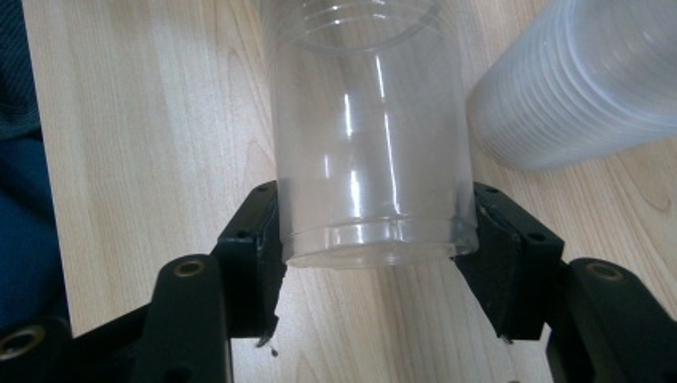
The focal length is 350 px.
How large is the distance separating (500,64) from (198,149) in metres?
0.173

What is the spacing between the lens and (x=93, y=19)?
8.66 inches

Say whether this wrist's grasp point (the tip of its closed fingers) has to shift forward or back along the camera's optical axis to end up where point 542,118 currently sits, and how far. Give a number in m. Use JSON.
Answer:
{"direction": "forward", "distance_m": 0.033}

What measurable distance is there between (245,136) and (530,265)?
0.175m

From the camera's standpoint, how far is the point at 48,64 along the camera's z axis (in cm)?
21.8

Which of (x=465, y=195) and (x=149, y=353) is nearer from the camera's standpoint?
(x=149, y=353)

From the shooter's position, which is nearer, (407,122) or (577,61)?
(407,122)

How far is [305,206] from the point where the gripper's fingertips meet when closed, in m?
0.039

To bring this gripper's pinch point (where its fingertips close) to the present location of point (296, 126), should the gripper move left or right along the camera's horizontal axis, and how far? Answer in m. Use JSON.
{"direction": "left", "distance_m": 0.018}

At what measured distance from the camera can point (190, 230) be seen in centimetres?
20.3

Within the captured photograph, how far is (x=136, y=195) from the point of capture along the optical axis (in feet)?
0.679

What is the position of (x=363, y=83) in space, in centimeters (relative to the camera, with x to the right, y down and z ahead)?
(0.5, -2.3, 7.5)

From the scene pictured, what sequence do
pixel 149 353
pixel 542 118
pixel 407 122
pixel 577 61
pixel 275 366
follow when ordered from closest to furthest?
pixel 149 353, pixel 407 122, pixel 577 61, pixel 542 118, pixel 275 366

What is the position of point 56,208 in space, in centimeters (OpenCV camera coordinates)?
(-17.0, 1.0, 20.8)

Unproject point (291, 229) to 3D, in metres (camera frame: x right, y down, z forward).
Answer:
(-0.011, 0.009, 0.080)

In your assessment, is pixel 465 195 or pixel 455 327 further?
pixel 455 327

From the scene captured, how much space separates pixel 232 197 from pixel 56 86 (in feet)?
0.439

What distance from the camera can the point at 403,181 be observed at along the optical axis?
0.072 meters

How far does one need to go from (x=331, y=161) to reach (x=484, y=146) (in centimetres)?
15.4

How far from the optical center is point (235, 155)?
8.17 inches

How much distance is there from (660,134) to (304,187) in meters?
0.128

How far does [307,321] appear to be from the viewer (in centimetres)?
19.6

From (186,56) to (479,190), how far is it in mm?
199

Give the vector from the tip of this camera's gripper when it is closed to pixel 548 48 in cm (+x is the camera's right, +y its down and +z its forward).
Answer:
(7.0, -6.0, 1.6)

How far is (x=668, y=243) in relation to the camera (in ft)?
0.646

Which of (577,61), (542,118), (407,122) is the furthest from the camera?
(542,118)

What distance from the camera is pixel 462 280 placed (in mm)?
197
